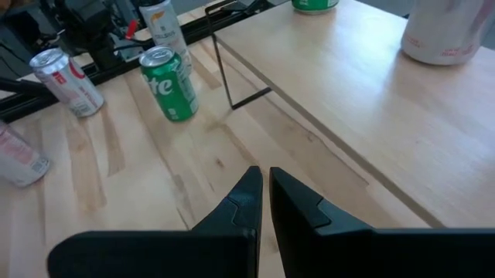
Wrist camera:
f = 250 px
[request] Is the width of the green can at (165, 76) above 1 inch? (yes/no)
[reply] Yes
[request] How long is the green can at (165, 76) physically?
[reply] 5.0 inches
